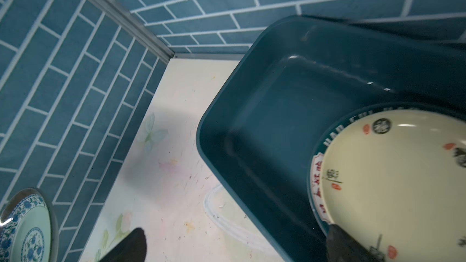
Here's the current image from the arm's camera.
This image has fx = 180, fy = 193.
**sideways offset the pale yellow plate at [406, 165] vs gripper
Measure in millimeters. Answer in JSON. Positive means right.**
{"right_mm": 186}

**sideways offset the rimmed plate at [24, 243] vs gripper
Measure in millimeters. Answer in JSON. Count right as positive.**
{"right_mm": -278}

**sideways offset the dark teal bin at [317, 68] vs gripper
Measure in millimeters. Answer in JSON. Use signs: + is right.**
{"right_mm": 138}

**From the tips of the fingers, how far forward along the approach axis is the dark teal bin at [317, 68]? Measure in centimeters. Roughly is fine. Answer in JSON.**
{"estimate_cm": 25}

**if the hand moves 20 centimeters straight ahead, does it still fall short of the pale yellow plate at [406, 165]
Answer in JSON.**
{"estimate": false}

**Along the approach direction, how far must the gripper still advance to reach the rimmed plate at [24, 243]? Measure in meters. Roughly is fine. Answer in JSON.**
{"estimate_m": 0.09}

